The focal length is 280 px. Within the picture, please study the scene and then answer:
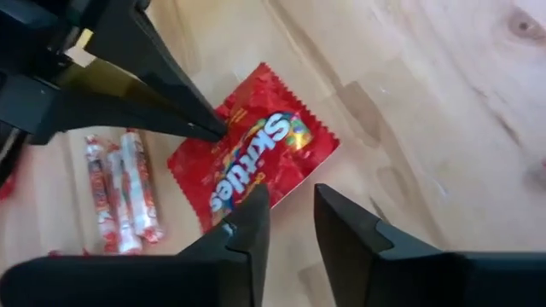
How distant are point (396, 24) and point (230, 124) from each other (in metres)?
0.095

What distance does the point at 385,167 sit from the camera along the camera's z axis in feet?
0.385

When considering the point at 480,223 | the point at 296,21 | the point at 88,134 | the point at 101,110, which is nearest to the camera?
the point at 480,223

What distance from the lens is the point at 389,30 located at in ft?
0.424

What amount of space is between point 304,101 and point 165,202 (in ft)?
0.324

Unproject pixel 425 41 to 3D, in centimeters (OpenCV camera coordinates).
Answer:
(6.7, -4.9, 12.1)

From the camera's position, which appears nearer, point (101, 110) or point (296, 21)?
point (101, 110)

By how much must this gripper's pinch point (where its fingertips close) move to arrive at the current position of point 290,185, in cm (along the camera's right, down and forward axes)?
(-0.2, -0.4, 1.8)

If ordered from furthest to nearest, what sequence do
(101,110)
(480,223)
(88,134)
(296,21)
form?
(88,134), (296,21), (101,110), (480,223)

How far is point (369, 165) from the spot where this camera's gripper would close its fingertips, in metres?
0.036

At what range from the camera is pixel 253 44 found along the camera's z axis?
161 mm

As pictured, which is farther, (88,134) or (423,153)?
(88,134)

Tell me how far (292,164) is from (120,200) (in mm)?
107

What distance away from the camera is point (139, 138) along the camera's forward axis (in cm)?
17.9

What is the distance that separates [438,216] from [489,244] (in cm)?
1.8

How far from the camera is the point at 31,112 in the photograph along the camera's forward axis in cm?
10.8

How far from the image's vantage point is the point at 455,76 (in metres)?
0.114

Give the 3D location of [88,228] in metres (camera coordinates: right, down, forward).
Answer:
(-0.123, 0.051, 0.185)

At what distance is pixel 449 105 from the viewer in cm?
11.2

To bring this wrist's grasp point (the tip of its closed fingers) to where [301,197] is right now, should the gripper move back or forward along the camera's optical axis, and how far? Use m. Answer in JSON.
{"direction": "forward", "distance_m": 0.020}

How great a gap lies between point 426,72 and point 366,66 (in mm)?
25

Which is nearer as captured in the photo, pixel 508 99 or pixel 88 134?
pixel 508 99

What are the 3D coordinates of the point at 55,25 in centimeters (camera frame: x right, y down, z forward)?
(-7.8, -4.6, 9.9)

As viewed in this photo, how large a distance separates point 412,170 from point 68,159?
0.769ft

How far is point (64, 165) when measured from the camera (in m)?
0.212

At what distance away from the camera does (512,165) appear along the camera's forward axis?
100 millimetres

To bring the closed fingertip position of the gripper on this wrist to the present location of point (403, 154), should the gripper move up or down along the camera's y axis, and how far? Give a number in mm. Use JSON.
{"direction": "up", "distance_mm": 18}
